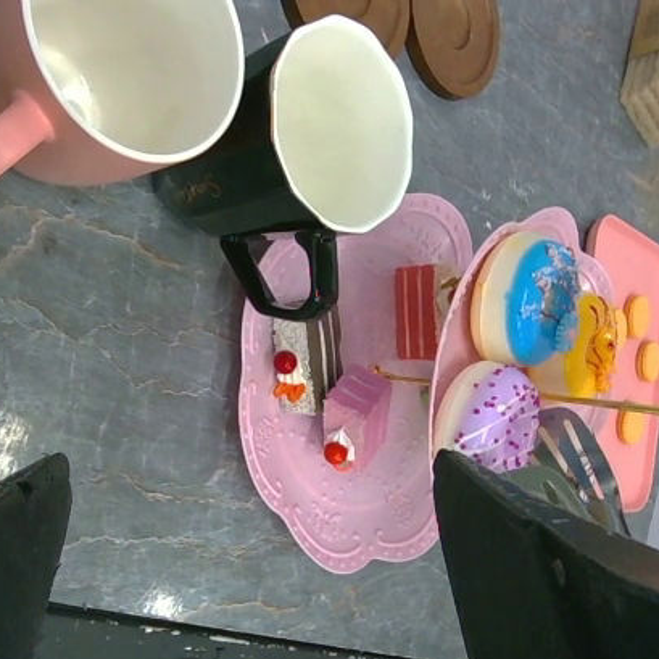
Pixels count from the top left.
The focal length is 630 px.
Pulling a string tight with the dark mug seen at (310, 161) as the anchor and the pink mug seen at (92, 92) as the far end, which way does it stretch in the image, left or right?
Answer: Left
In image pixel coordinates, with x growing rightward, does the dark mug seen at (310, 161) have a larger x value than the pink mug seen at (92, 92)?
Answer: Yes
